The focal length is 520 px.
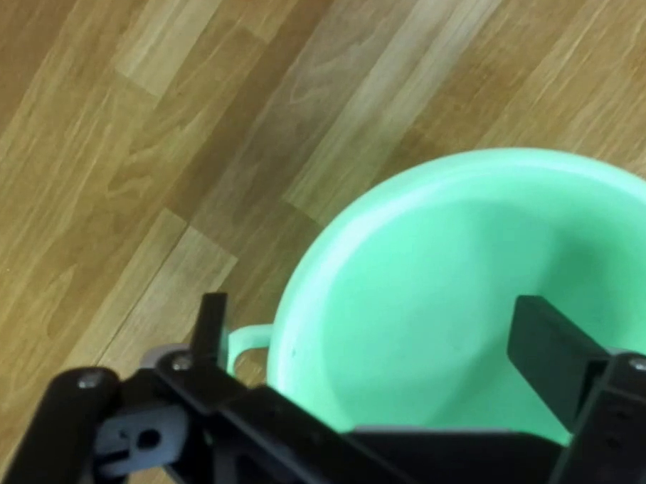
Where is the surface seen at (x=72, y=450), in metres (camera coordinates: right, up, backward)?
(-0.042, -0.035, -0.083)

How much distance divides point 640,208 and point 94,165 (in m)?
0.213

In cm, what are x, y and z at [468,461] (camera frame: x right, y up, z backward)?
(2.4, -3.7, -9.0)

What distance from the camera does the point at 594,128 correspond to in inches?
8.90

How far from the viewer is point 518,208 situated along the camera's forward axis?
0.216 metres

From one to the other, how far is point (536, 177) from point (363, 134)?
7.4 cm

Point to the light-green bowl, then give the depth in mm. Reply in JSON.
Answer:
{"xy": [417, 274], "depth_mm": 235}

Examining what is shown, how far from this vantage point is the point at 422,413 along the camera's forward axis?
0.789 ft

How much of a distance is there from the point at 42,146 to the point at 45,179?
0.015 meters

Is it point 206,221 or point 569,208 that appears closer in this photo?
point 569,208

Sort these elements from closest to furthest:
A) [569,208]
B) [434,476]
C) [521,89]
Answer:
[434,476]
[569,208]
[521,89]

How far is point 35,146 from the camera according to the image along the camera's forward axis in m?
0.231

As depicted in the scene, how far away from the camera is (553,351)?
0.141 meters

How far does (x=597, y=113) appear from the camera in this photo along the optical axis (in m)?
0.225

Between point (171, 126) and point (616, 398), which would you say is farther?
point (171, 126)

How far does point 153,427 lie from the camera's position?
0.358 ft

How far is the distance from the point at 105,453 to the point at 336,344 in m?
0.144

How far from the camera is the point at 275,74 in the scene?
0.225 meters
